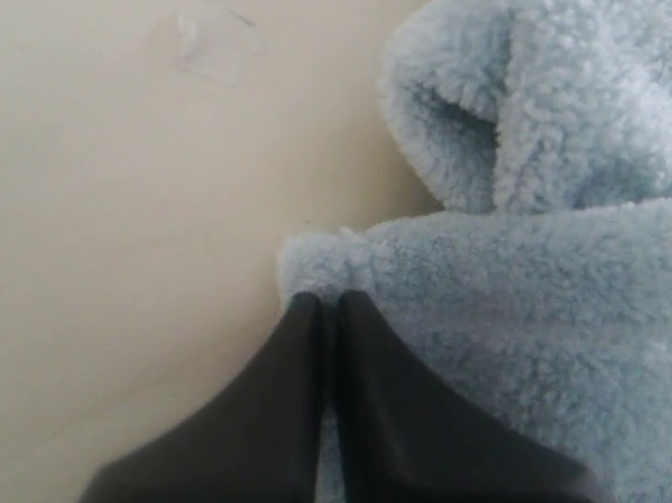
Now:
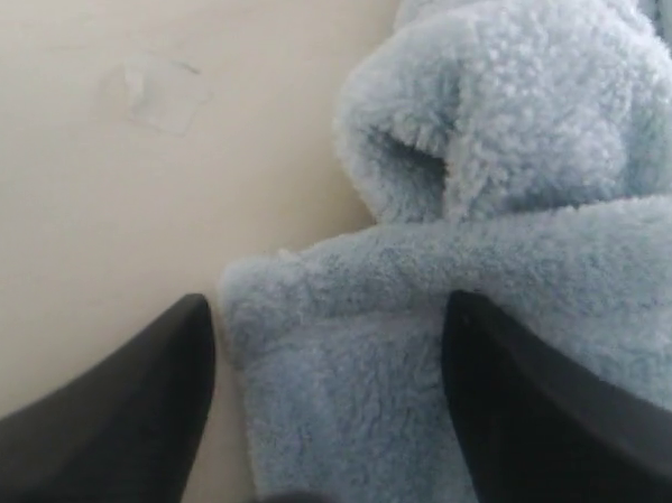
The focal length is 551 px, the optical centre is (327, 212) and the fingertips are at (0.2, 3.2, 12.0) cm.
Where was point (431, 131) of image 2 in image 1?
[477, 89]
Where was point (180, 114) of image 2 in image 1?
[228, 66]
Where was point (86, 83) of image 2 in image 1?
[141, 28]
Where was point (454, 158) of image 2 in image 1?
[505, 123]
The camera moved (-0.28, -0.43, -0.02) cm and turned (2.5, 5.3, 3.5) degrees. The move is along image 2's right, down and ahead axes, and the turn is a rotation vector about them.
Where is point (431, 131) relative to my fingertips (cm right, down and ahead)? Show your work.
Match in image 1: (477, 89)
Lens distortion: small
Without the rotation = (477, 89) rotated by (-2.5, -5.3, -3.5) degrees = (416, 109)
Shift in y = 109 - 131 = -22 px
Pixels from centre = 109 - 212 = -103 px
Depth = (focal length * move down - pixels from centre * move ahead) / shift = (551 * (-0.43) - (-103) * (-0.02)) / (-22) = (-236.93 - 2.06) / (-22) = -238.99 / (-22) = 10.9 cm
Right of the camera = (x - centre x) * depth / focal length = (431 - 327) * 10.9 / 551 = 2.1 cm
Down from the camera = (y - centre y) * depth / focal length = (131 - 212) * 10.9 / 551 = -1.6 cm
From the fingertips = (right, down, depth) - fingertips = (2.1, -1.6, 10.9) - (0.2, 3.2, 12.0) = (1.9, -4.8, -1.1) cm
If I closed now, would that point be between the fingertips? no
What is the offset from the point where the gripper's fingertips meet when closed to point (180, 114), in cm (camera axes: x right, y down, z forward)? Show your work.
Match in image 1: (228, 66)
Lens distortion: small
Without the rotation = (228, 66) rotated by (-2.5, -5.3, -3.5) degrees = (168, 96)
Shift in y = 96 - 114 = -18 px
Pixels from centre = 96 - 212 = -116 px
Depth = (focal length * move down - pixels from centre * move ahead) / shift = (551 * (-0.43) - (-116) * (-0.02)) / (-18) = (-236.93 - 2.32) / (-18) = -239.25 / (-18) = 13.3 cm
Right of the camera = (x - centre x) * depth / focal length = (180 - 327) * 13.3 / 551 = -3.5 cm
Down from the camera = (y - centre y) * depth / focal length = (114 - 212) * 13.3 / 551 = -2.4 cm
From the fingertips = (right, down, depth) - fingertips = (-3.5, -2.4, 13.3) - (0.2, 3.2, 12.0) = (-3.7, -5.6, 1.3) cm
If I closed now, would that point be between the fingertips? no
